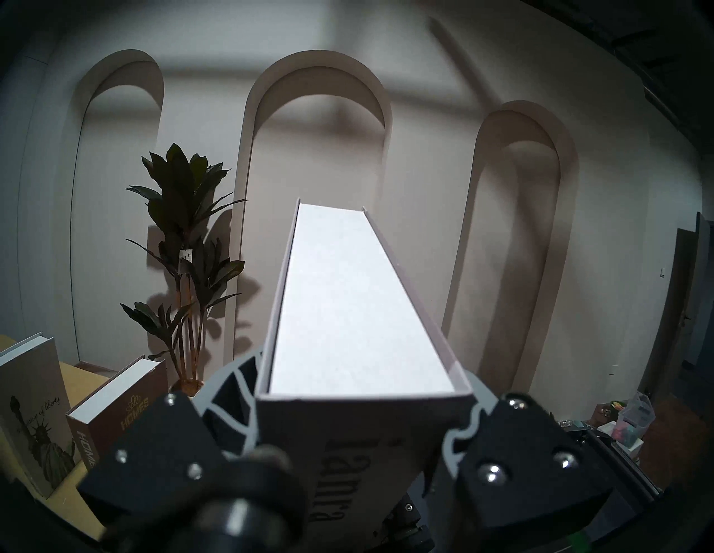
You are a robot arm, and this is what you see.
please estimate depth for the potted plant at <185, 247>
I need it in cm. 130 cm
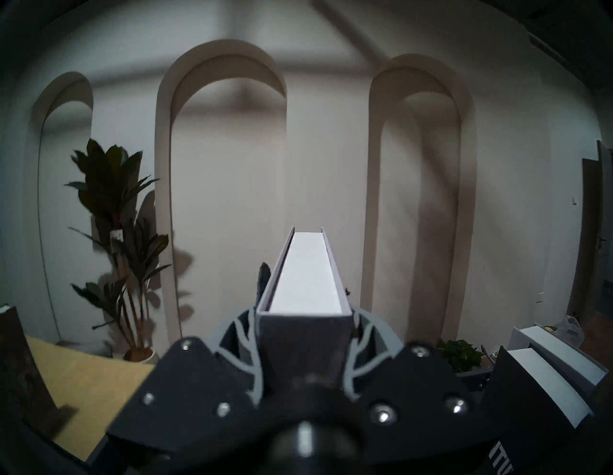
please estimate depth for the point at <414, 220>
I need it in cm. 165 cm
